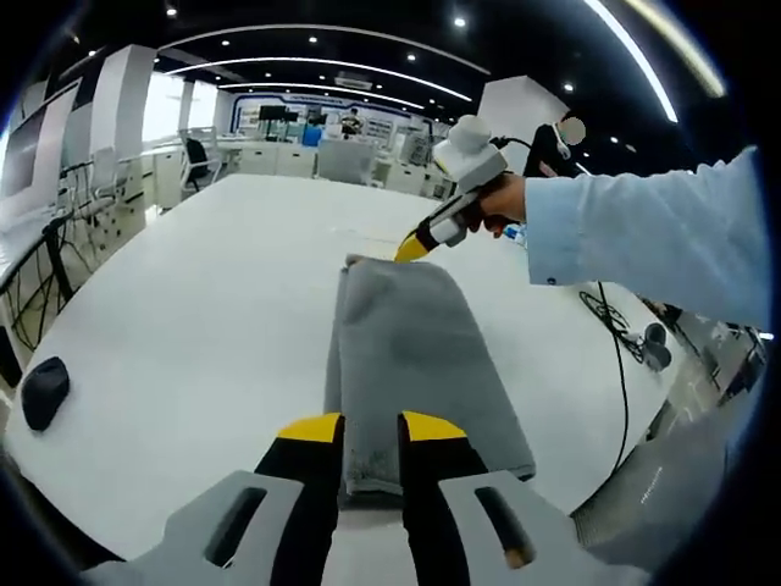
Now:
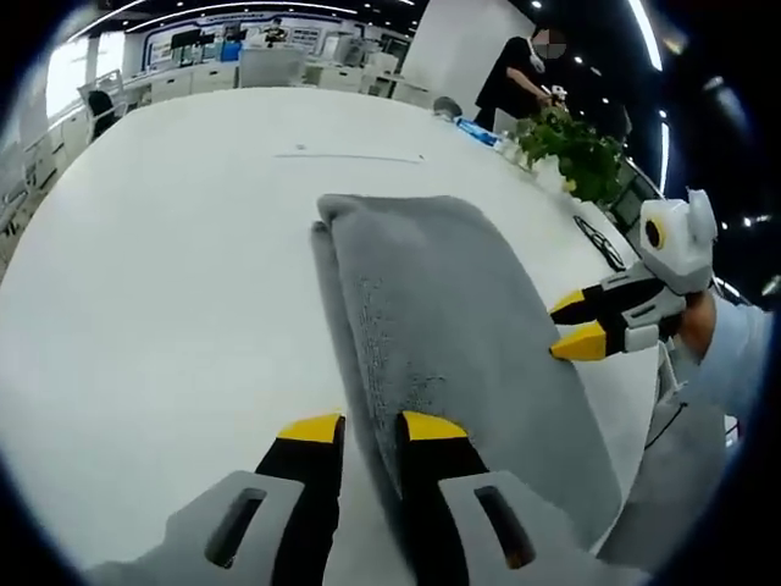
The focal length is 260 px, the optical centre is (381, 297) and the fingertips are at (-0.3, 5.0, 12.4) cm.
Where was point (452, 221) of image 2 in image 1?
[426, 275]
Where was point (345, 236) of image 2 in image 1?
[353, 277]
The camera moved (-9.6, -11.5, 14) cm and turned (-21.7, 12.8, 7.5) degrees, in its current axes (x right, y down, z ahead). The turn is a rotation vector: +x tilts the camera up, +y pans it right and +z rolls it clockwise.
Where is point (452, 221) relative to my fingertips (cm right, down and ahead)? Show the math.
Same point in image 1: (426, 275)
Lens distortion: small
Without the rotation = (426, 275) rotated by (21.7, -12.8, -7.5) degrees = (358, 165)
Shift in x = 358 - 452 = -94 px
Pixels from centre = 358 - 381 = -23 px
Depth = (focal length × move right - pixels from centre × move ahead) / shift = (260 × (-9.6) - (-23) × 14) / (-94) = (-2496 - (-322)) / (-94) = -2174 / (-94) = 23.1 cm
Right of the camera ≈ 6.7 cm
Down from the camera ≈ -7.2 cm
Offset = (right, down, depth) - fingertips = (6.7, -7.2, 23.1) - (-0.3, 5.0, 12.4) = (7.0, -12.2, 10.7) cm
Is that point where the fingertips would close? no
